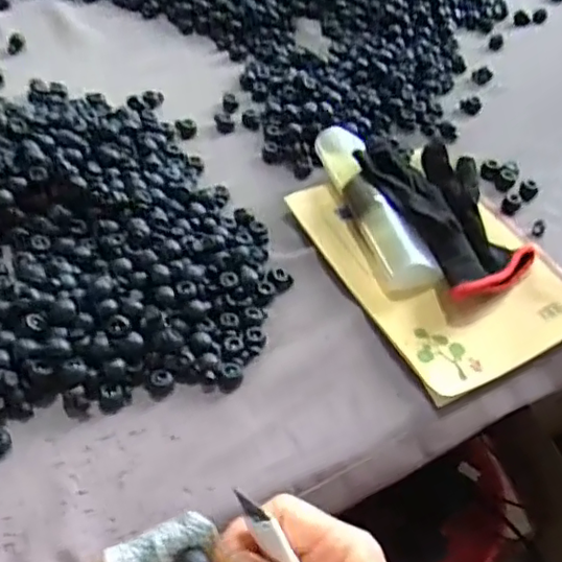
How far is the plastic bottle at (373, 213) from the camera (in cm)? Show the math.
Edges: (326, 127), (420, 291)
Physical size ≈ 14.1 cm
Apparent size = √((420 - 326)² + (291 - 127)²) = 189 px
Focal length ≈ 630 px
Depth = focal length × physical size / apparent size = 630 × 14.1 / 189 = 47.0 cm
